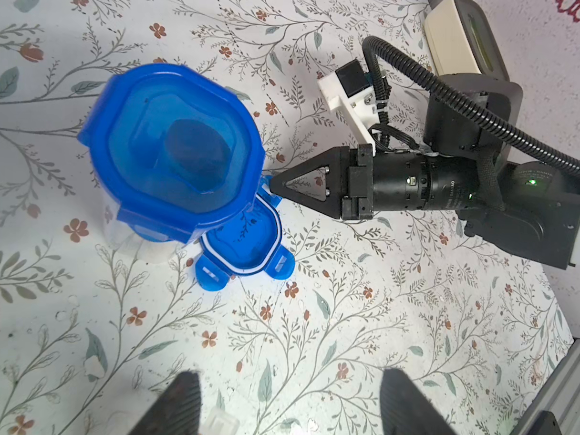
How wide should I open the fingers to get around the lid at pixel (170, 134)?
Just about 85 millimeters.

